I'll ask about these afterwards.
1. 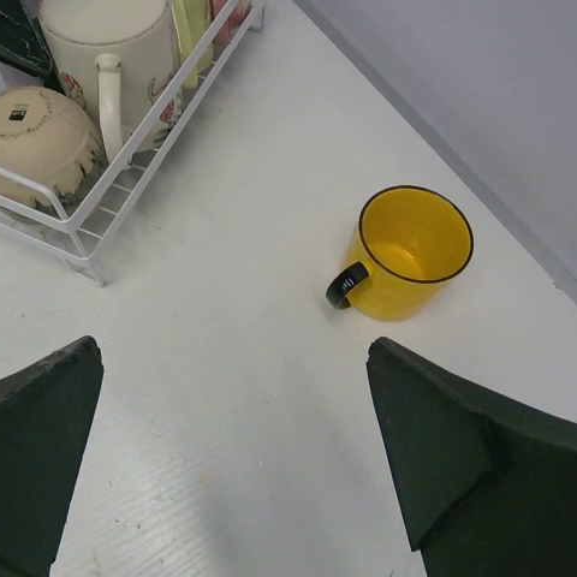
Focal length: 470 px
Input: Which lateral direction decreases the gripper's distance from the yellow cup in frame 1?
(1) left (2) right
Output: (2) right
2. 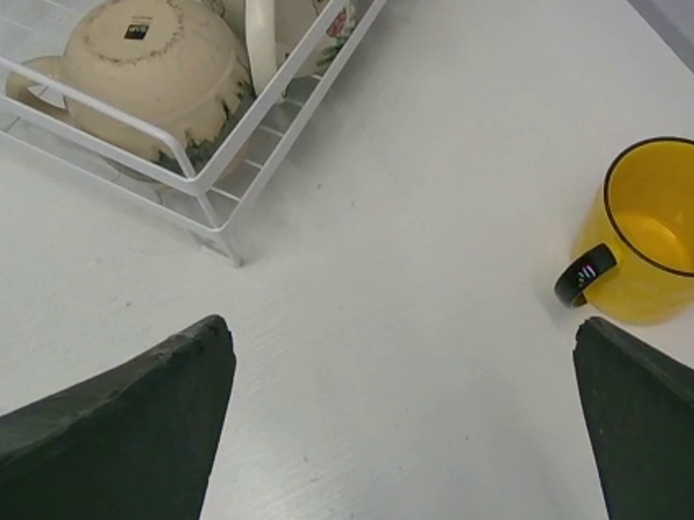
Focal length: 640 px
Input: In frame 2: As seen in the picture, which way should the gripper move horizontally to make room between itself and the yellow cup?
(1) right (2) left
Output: (2) left
